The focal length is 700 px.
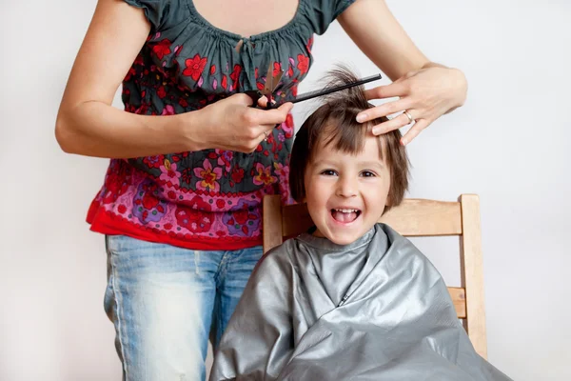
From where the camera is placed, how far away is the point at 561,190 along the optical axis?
198cm

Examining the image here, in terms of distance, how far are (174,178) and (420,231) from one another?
0.52 metres

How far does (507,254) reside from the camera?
6.64 ft

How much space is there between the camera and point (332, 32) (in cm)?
203

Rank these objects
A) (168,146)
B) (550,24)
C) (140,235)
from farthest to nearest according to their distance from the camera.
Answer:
(550,24), (140,235), (168,146)

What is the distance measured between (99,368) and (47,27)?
3.42 ft

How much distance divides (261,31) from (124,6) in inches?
10.3

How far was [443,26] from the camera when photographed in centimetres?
198

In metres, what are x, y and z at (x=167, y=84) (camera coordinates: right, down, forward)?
(-0.22, -0.19, 1.29)

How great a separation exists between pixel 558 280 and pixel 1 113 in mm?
1666

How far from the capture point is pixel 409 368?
1.08 metres

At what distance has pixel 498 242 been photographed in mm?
2025

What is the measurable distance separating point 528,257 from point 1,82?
1590mm

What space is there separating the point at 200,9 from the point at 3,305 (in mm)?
1309

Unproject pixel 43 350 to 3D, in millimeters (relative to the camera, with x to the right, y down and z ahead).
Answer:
(-749, 493, 2174)

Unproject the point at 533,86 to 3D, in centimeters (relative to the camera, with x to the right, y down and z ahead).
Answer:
(69, -29, 195)

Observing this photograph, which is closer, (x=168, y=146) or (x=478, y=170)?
(x=168, y=146)

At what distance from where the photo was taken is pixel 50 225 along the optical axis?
6.89 feet

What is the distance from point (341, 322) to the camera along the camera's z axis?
1219 millimetres

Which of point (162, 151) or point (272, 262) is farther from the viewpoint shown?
point (272, 262)

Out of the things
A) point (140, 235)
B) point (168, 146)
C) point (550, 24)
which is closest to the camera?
point (168, 146)

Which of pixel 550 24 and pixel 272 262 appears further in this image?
pixel 550 24

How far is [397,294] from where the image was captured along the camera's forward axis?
4.19ft
